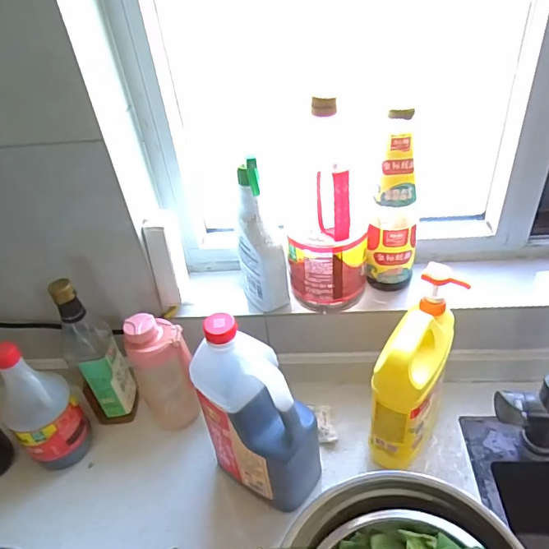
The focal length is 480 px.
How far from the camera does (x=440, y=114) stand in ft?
2.358

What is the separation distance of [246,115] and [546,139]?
42.0cm

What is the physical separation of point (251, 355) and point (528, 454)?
1.428 feet

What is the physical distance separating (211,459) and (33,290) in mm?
394

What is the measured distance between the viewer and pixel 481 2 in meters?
0.625

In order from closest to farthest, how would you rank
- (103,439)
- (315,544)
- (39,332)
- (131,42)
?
(315,544) < (131,42) < (103,439) < (39,332)

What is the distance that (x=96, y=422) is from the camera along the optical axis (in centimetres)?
75.3

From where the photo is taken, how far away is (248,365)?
53.3cm

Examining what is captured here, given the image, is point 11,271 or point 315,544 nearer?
point 315,544

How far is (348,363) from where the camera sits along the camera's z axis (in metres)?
0.784

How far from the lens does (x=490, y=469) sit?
654 millimetres

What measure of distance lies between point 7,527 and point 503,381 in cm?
75.8

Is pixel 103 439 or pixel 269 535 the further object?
pixel 103 439

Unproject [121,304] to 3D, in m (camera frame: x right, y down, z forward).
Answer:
(-0.230, 0.045, 0.725)

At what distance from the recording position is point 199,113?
711 mm

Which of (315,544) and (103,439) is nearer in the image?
(315,544)

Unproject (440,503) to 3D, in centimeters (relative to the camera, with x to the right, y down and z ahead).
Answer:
(17.3, 23.8, 50.2)

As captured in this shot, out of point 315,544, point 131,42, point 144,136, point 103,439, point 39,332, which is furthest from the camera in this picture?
point 39,332

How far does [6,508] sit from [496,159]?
0.871 m

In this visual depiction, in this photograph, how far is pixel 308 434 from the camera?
1.895 feet

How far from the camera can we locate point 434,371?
0.573 metres

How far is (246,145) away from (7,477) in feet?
2.041

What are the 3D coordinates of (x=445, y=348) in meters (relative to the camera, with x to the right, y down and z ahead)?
(0.212, 0.092, 0.597)
